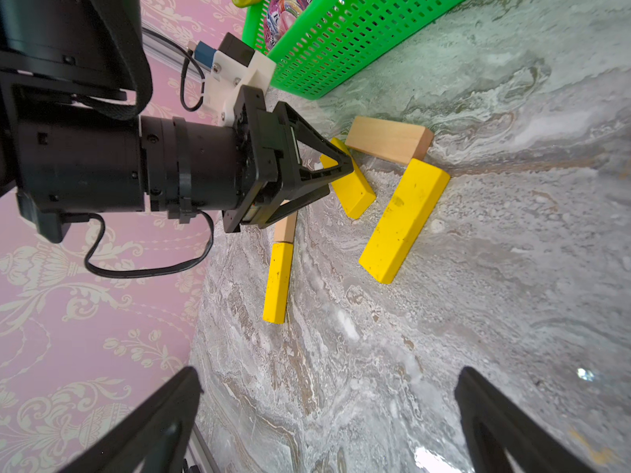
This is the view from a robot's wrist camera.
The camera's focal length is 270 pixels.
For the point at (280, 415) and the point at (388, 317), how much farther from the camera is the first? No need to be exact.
9 cm.
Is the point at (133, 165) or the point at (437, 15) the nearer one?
The point at (133, 165).
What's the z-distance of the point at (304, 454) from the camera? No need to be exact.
26 cm.
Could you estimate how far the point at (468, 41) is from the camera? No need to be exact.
20 cm.
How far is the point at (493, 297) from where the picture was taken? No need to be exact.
16 cm.
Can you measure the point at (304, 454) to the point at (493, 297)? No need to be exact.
22 cm.
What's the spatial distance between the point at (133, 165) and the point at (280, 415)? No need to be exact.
27 cm.
